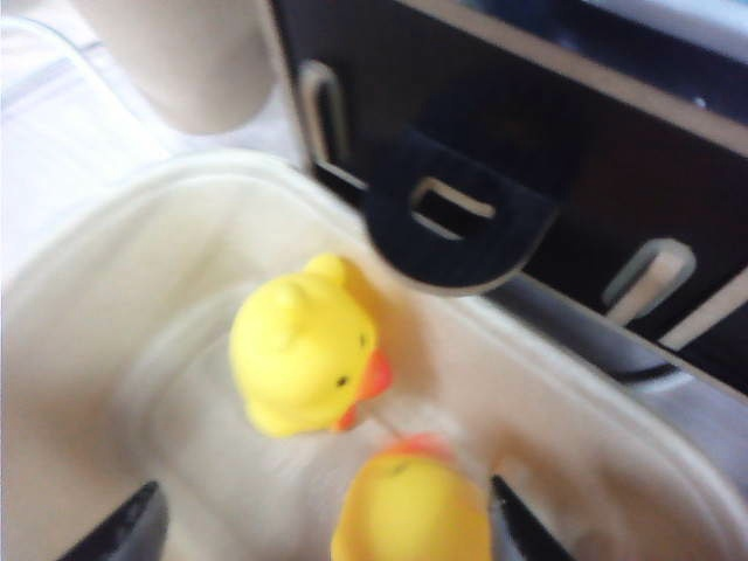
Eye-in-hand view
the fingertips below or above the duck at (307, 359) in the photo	Below.
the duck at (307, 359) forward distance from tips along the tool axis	1.3 in.
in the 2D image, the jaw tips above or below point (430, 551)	Above.
